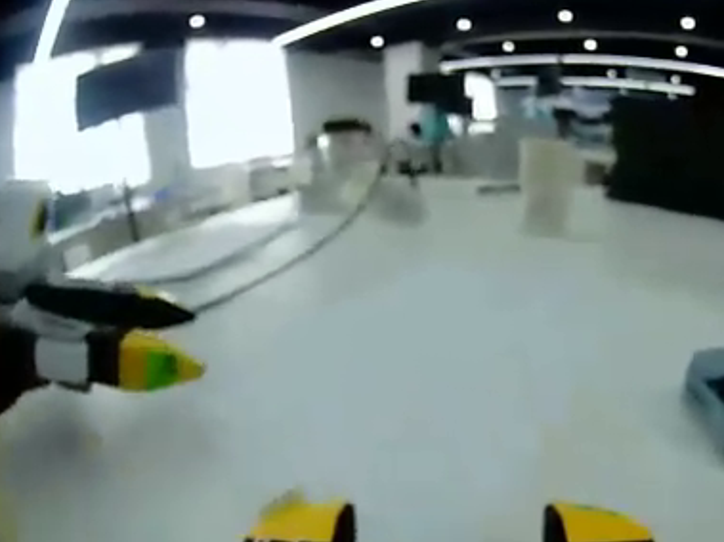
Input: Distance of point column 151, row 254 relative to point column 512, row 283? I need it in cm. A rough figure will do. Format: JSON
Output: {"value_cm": 63}
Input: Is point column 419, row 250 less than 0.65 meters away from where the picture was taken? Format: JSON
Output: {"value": true}
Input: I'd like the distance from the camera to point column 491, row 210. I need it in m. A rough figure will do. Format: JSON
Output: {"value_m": 0.66}
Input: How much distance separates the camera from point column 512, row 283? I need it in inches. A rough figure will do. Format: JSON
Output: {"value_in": 14}
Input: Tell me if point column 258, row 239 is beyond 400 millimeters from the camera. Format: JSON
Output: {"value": true}
